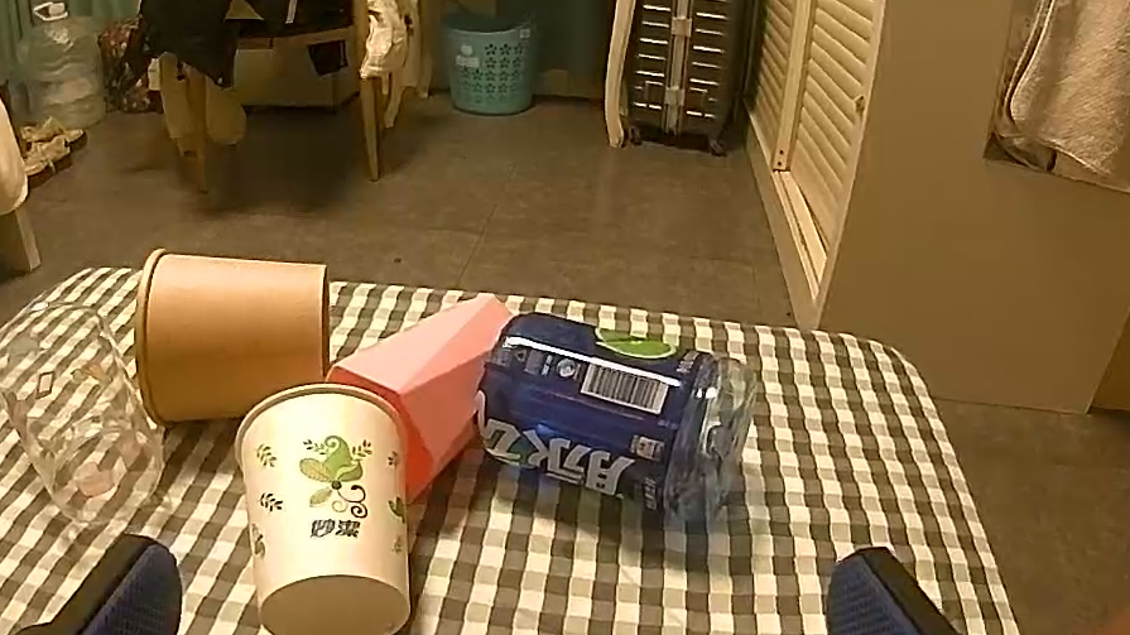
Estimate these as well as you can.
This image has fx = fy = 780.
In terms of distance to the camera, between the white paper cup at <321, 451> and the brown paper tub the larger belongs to the brown paper tub.
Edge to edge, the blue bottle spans 6.6 cm.
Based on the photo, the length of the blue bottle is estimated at 10.9 cm.
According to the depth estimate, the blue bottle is 30.3 cm from the camera.
